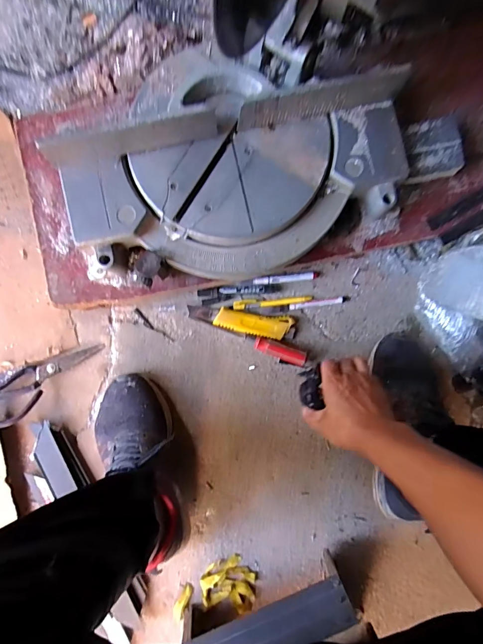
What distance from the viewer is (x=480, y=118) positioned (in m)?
0.64

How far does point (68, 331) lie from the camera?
634 mm

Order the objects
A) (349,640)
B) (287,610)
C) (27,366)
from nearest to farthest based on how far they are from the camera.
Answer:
(349,640)
(287,610)
(27,366)

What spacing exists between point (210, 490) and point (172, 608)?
193 millimetres

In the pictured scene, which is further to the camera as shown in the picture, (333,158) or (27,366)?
(27,366)

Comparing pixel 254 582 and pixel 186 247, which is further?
pixel 254 582

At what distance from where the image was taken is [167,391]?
638 mm

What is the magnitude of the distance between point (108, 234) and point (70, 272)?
0.12 metres

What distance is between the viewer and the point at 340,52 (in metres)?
0.63

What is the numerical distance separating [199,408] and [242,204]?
1.073ft

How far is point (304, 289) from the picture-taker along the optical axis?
0.66 metres

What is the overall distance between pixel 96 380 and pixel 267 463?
311mm

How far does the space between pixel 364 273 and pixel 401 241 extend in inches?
2.97

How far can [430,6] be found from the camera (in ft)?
2.08

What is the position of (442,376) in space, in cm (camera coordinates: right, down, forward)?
(33.7, 9.1, 66.1)

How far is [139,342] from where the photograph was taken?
2.094ft

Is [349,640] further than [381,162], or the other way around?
[381,162]

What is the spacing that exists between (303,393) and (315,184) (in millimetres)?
296

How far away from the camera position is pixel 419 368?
644mm

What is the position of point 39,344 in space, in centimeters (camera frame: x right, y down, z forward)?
(-31.9, 3.5, 62.2)

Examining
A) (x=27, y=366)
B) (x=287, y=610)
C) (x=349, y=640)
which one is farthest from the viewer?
(x=27, y=366)

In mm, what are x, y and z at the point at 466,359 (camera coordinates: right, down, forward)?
(356, 60, 624)

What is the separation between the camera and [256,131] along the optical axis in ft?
1.80
